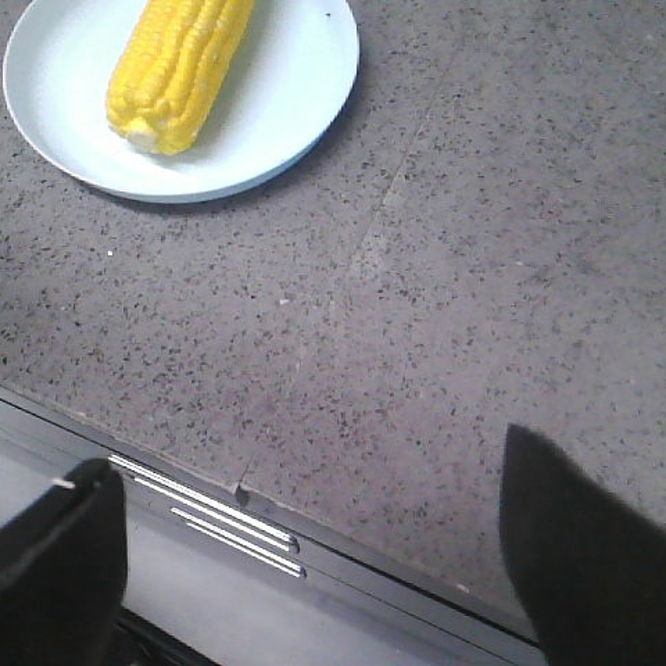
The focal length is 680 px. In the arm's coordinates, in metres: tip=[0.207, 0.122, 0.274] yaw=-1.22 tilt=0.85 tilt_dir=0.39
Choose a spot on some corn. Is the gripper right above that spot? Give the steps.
Corn: pixel (176, 58)
Spot straight below the gripper: (338, 603)
Error right in the image ≈ -0.065 m
Error up in the image ≈ 0.227 m
Image right, in the arm's axes = (cos(yaw), sin(yaw)) = (cos(-1.22), sin(-1.22)) = (0.344, -0.939)
Image up, in the arm's axes = (-sin(yaw), cos(yaw)) = (0.939, 0.344)
Move = error right × image right + error up × image up = -0.065 × (0.344, -0.939) + 0.227 × (0.939, 0.344) = (0.191, 0.139) m
Target = tip + move = (0.207, 0.122) + (0.191, 0.139) = (0.398, 0.261) m
Length of the move = √(0.191² + 0.139²) = 0.236 m
Lined up (within 0.02 m)? 0.236 ≥ 0.02, so no
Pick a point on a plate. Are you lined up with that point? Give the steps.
Plate: pixel (285, 90)
Spot straight below the gripper: (338, 603)
Error right in the image ≈ -0.019 m
Error up in the image ≈ 0.253 m
Image right, in the arm's axes = (cos(yaw), sin(yaw)) = (cos(-1.22), sin(-1.22)) = (0.344, -0.939)
Image up, in the arm's axes = (-sin(yaw), cos(yaw)) = (0.939, 0.344)
Move = error right × image right + error up × image up = -0.019 × (0.344, -0.939) + 0.253 × (0.939, 0.344) = (0.231, 0.105) m
Target = tip + move = (0.207, 0.122) + (0.231, 0.105) = (0.438, 0.227) m
Length of the move = √(0.231² + 0.105²) = 0.254 m
Lined up (within 0.02 m)? 0.254 ≥ 0.02, so no
